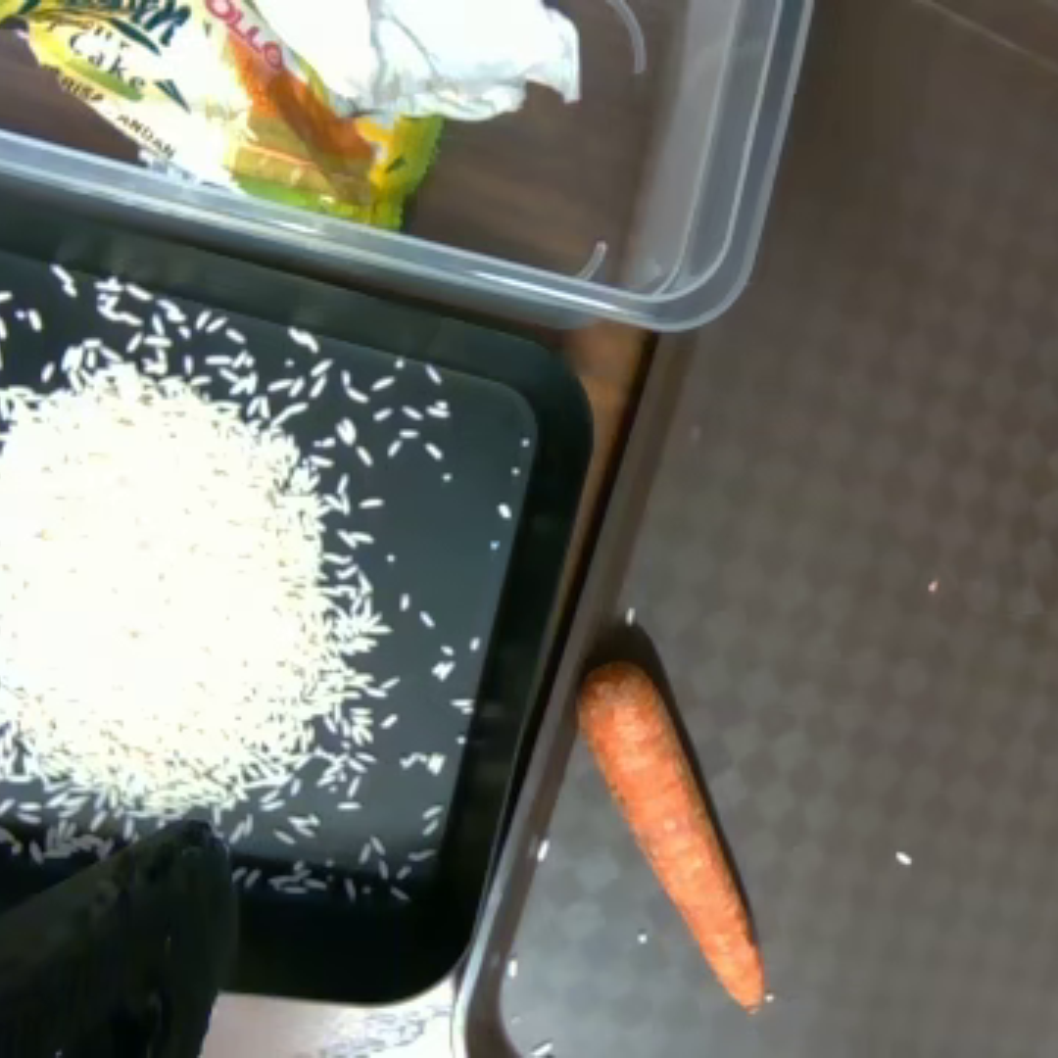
Input: Jaw opening for the carrot? I need it in m.
Output: 0.022 m
Input: The carrot at x=683, y=847 is how far from the brown tray at x=1038, y=442?
1: 0.188 m
2: 0.273 m
Output: 1
